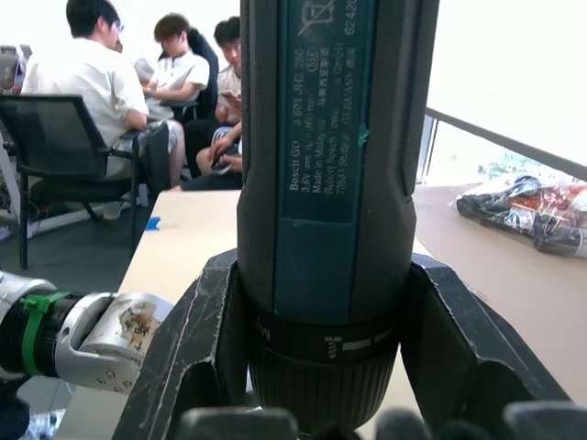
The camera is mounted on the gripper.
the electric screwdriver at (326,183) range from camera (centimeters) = 6.2
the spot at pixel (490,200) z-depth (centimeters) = 58.1
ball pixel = not in the image
